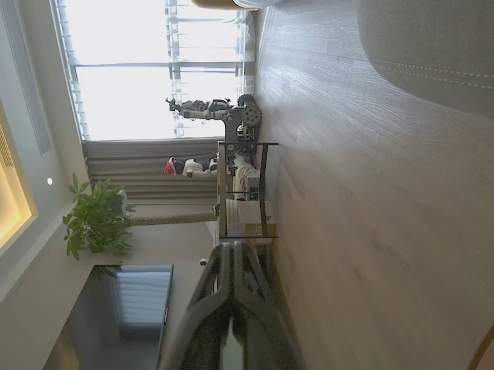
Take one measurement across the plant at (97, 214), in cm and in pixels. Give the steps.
Real size ~ 91.9 cm
Endpoints: (95, 252), (99, 180)
Size in pixels = sqrt((99 - 95)**2 + (252 - 180)**2) = 72 px
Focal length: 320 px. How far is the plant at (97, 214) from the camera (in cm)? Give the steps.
Depth = focal length * real size / size in pixels = 320 * 91.9 / 72 = 408.4 cm
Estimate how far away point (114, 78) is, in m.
4.015
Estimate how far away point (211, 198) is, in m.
4.402
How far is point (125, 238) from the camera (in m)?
3.803
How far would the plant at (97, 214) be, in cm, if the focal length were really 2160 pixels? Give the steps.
Depth = focal length * real size / size in pixels = 2160 * 91.9 / 72 = 2757.0 cm
